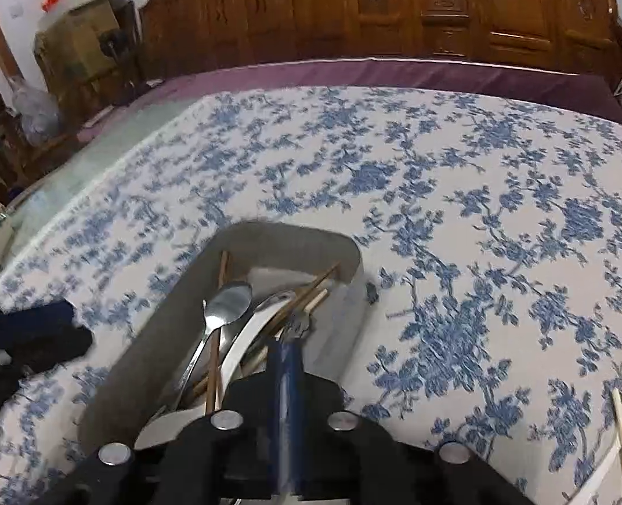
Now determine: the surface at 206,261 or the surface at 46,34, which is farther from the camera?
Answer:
the surface at 46,34
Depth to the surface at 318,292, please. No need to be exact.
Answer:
11 in
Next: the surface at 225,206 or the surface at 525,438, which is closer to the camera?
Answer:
the surface at 525,438
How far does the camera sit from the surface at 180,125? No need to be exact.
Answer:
25 in
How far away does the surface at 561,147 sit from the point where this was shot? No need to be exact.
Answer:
14 in
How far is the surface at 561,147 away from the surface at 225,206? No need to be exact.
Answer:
17 in
